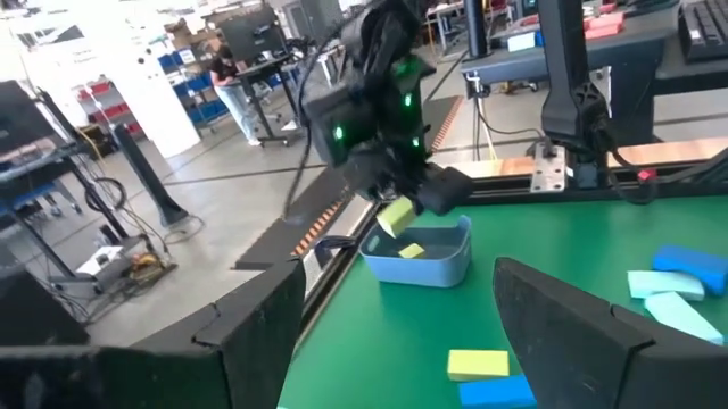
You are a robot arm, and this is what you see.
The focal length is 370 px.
> please estimate depth for the spot at (425, 364)
Answer in cm. Just the number.
41.3
> please estimate depth for the spot at (522, 281)
Answer in cm. Just the number.
8.8
> please estimate depth for the spot at (518, 274)
Answer in cm. Just the number.
9.2
